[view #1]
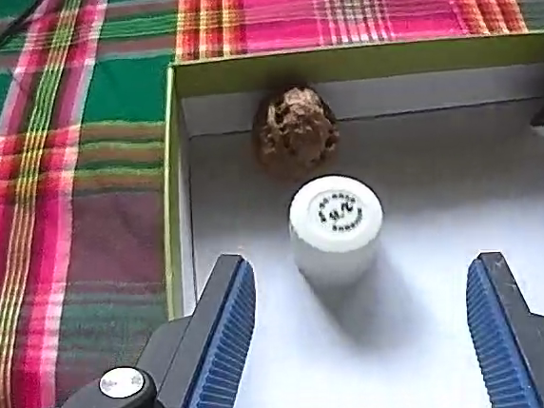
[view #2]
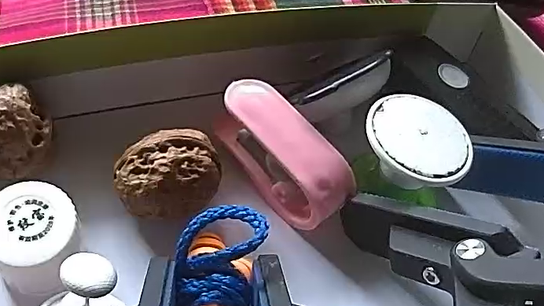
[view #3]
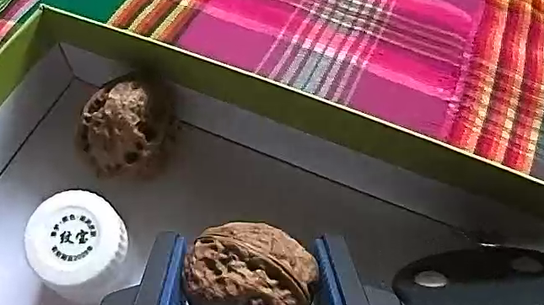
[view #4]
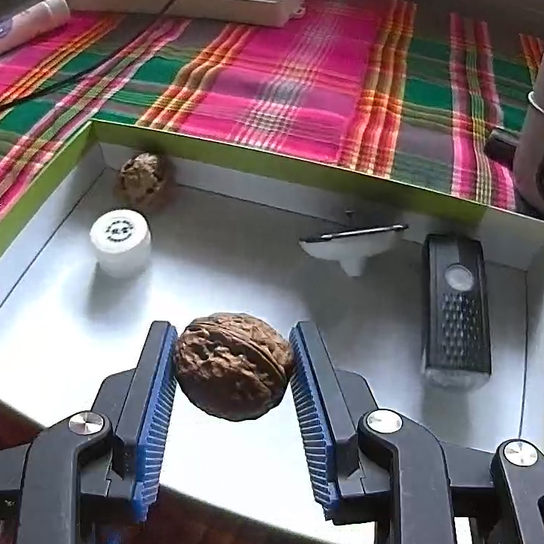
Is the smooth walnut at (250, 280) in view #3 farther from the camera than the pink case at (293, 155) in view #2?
nope
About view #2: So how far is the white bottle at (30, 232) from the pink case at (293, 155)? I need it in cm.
7 cm
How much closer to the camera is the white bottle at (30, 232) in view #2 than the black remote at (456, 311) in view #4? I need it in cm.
4 cm
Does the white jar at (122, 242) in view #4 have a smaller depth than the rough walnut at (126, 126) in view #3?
nope
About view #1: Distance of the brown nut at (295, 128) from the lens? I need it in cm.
18 cm
